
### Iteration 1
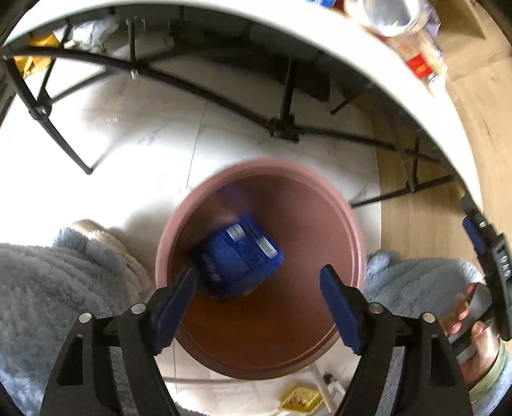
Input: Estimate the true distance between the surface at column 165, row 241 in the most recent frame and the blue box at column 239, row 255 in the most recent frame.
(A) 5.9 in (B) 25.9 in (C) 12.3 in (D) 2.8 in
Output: (A)
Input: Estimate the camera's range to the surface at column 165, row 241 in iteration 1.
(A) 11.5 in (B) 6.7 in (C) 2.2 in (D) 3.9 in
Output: (B)

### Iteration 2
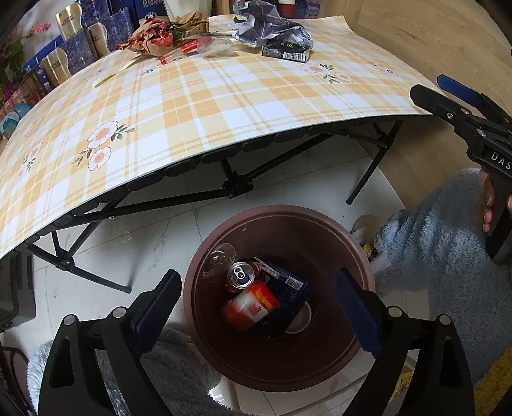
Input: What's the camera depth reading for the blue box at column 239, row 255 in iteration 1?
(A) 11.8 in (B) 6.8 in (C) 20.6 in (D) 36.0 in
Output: (A)
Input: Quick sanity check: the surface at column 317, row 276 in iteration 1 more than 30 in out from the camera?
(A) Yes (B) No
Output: (B)

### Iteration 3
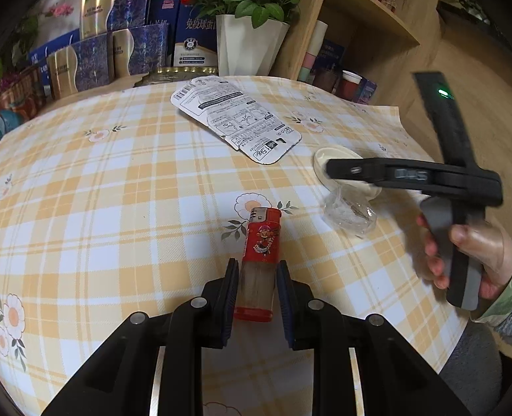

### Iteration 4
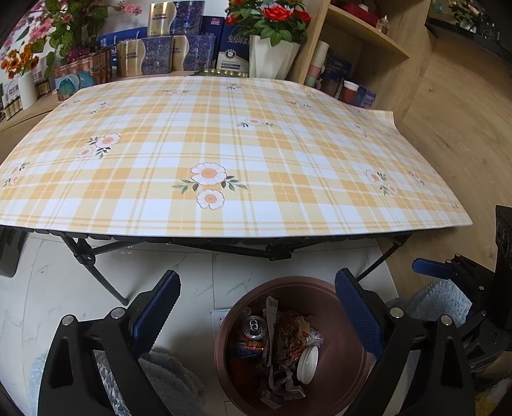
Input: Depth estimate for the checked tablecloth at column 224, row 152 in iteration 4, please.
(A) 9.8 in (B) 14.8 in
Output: (A)
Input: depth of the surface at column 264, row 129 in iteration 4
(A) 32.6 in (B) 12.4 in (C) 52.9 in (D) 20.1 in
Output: (B)
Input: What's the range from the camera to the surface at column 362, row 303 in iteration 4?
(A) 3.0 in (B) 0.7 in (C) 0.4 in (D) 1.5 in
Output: (A)
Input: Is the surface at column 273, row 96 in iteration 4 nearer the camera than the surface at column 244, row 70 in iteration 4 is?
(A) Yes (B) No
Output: (A)
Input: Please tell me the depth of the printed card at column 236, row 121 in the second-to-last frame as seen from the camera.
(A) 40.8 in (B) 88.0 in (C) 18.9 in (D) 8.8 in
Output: (D)
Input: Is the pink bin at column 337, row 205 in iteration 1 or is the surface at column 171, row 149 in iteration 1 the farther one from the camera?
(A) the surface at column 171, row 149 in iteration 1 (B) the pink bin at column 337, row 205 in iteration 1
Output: (A)
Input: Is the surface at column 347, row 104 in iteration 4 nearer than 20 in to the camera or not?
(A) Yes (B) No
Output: (B)
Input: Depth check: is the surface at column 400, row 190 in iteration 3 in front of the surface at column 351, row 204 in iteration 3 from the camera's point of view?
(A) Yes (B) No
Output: (B)
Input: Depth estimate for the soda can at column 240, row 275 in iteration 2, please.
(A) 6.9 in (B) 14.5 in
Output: (B)
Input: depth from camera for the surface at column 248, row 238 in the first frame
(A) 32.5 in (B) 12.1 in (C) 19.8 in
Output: (B)
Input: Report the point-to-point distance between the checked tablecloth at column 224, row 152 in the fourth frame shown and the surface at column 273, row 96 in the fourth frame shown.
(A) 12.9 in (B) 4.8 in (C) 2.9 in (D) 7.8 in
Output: (A)
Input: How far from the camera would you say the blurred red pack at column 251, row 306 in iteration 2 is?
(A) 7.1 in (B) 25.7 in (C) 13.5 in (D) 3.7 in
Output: (C)
